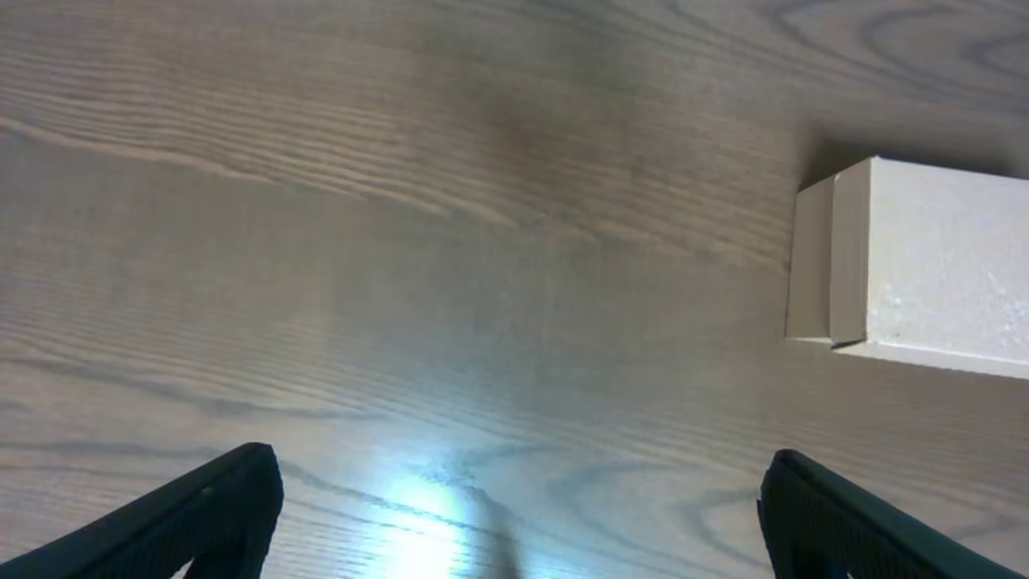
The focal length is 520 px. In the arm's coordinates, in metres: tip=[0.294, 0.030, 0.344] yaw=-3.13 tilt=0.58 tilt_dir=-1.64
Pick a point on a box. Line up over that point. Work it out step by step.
Box: pixel (909, 267)
Spot straight below the gripper: (494, 380)
Gap right in the picture ≈ 0.290 m
Gap up in the picture ≈ 0.084 m
Picture right, in the arm's axes = (cos(yaw), sin(yaw)) = (cos(-3.13), sin(-3.13)) = (-1.000, -0.012)
Picture up, in the arm's axes = (-sin(yaw), cos(yaw)) = (0.012, -1.000)
Move = gap right × picture right + gap up × picture up = 0.290 × (-1.000, -0.012) + 0.084 × (0.012, -1.000) = (-0.289, -0.087) m
Goal = tip + move = (0.294, 0.030) + (-0.289, -0.087) = (0.005, -0.057) m
Distance to move = √((-0.289)² + (-0.087)²) = 0.302 m
Lined up before the move (within 0.02 m)? 0.302 ≥ 0.02, so no
